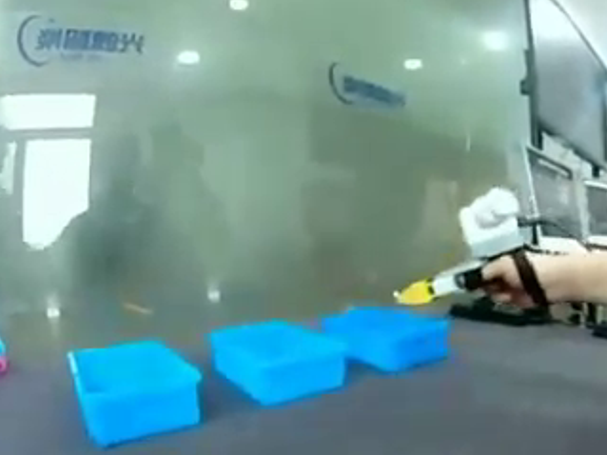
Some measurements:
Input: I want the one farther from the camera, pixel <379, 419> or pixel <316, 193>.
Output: pixel <316, 193>
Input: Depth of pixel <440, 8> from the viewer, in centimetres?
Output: 108.1
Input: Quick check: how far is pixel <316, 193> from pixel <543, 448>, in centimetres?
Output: 65.7
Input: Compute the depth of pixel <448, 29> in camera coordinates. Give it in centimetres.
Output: 109.4
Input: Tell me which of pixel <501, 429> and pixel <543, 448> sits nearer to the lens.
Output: pixel <543, 448>
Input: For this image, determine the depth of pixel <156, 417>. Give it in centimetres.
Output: 32.1
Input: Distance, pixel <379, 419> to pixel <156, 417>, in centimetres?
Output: 21.2
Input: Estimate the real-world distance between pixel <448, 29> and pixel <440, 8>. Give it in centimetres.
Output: 7.5
